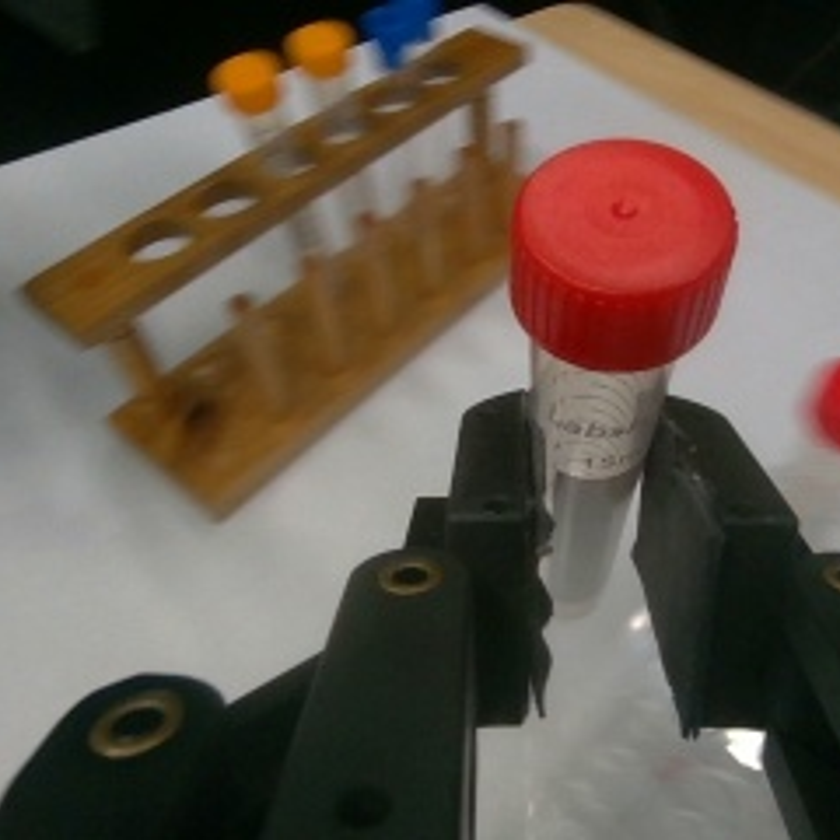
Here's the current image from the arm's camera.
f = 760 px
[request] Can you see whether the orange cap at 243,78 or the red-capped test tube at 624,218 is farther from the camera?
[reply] orange cap
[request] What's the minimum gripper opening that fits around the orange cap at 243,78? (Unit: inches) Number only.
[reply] 0.8
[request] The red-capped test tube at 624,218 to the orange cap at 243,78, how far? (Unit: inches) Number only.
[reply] 9.3
